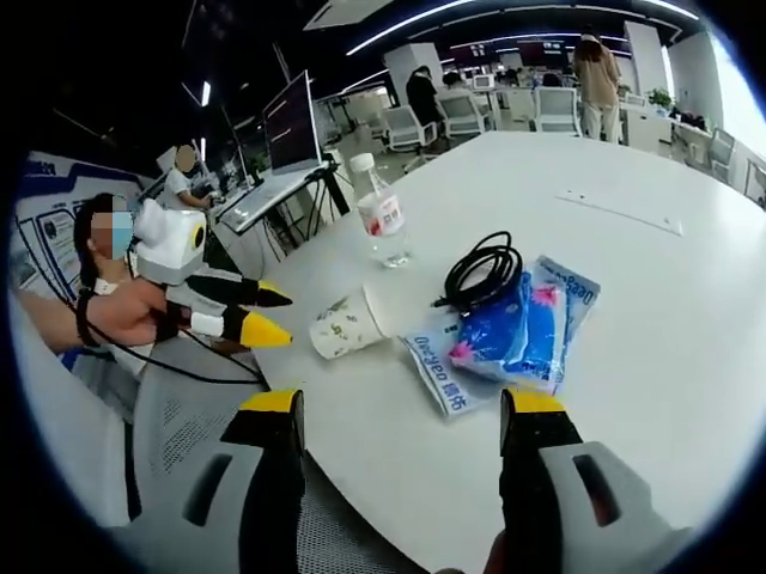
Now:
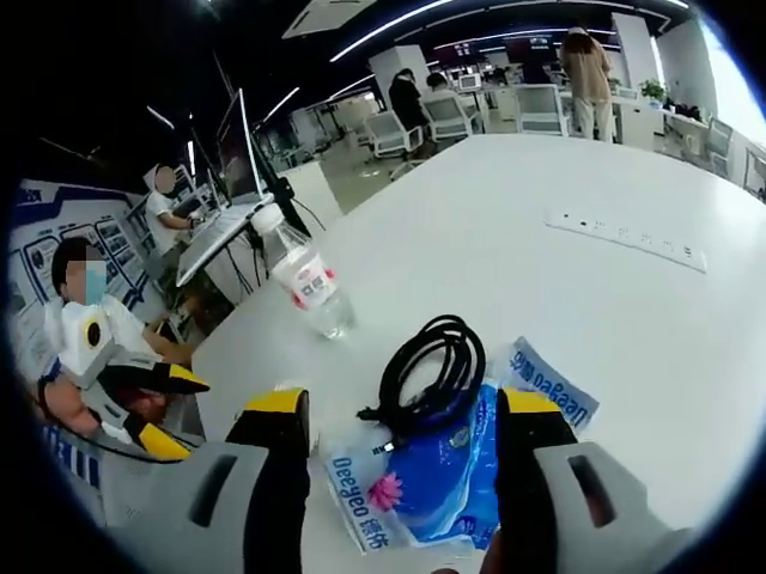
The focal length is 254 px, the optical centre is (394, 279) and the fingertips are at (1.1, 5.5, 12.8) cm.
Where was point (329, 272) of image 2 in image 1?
[400, 209]
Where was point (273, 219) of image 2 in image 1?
[369, 163]
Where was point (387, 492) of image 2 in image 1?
[461, 353]
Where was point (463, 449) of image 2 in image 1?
[516, 313]
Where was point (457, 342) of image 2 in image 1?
[503, 253]
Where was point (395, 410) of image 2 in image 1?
[460, 296]
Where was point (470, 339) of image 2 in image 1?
[512, 251]
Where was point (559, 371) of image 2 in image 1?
[571, 270]
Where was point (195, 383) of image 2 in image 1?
[281, 296]
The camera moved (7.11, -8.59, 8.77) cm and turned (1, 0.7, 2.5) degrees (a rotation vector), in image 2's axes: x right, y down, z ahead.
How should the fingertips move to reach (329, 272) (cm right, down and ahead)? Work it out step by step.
Match in image 1: (400, 209)
Lens distortion: small
Without the rotation = (400, 209) rotated by (-1, -0.7, -2.5) degrees = (394, 214)
Parallax in x = 394 - 329 = 65 px
Pixels from centre = 394 - 394 = 0 px
Depth = (focal length × move right - pixels from centre × move ahead) / parallax = (254 × 7.11 - 0 × 8.77) / 65 = (1805.94 - 0) / 65 = 1805.94 / 65 = 27.8 cm
Right of the camera ≈ -7.3 cm
Down from the camera ≈ -0.8 cm
Offset = (right, down, depth) - fingertips = (-7.3, -0.8, 27.8) - (1.1, 5.5, 12.8) = (-8.4, -6.3, 15.0) cm
Between the fingers? no
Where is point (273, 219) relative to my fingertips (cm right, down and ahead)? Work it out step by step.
Match in image 1: (369, 163)
Lens distortion: too large to triangulate
Estimated depth ≈ 21.7 cm
Right of the camera ≈ -11.5 cm
Down from the camera ≈ -5.7 cm
Offset = (right, down, depth) - fingertips = (-11.5, -5.7, 21.7) - (1.1, 5.5, 12.8) = (-12.6, -11.2, 8.9) cm
Between the fingers? no
